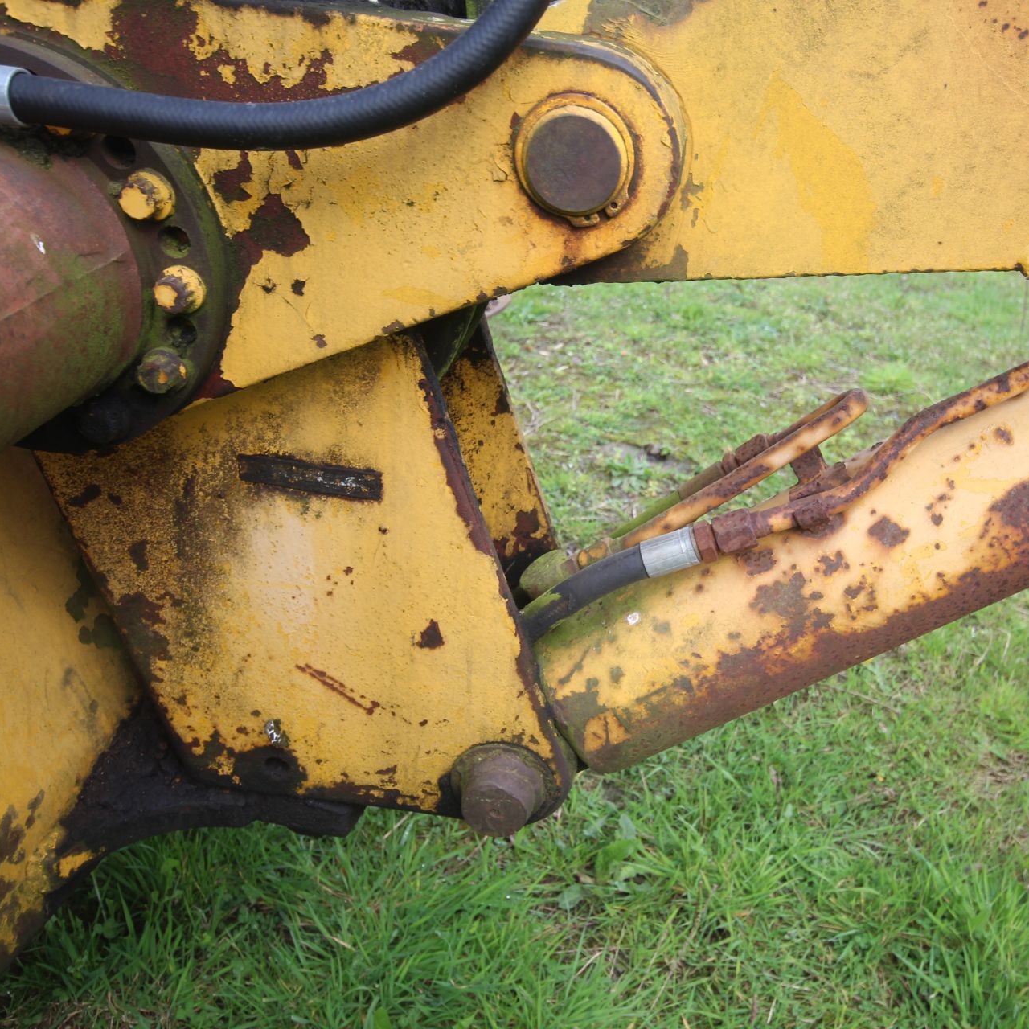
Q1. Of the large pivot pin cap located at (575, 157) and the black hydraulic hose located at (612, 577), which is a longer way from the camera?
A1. The black hydraulic hose

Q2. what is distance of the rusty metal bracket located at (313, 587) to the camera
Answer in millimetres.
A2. 860 millimetres

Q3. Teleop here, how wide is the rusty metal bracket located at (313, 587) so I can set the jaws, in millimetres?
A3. 252 millimetres

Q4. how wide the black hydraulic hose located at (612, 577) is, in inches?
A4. 0.8 inches

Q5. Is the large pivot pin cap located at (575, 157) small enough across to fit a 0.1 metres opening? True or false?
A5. True

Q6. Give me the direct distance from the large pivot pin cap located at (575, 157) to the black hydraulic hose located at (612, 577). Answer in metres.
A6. 0.282 metres

